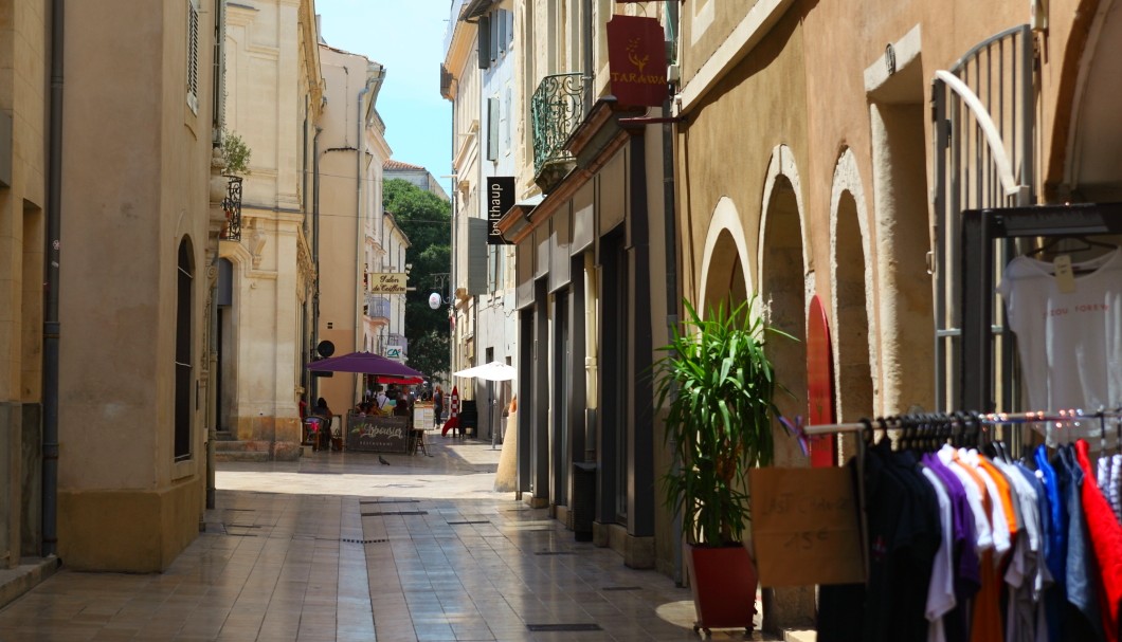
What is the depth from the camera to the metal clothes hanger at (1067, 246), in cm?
574.6
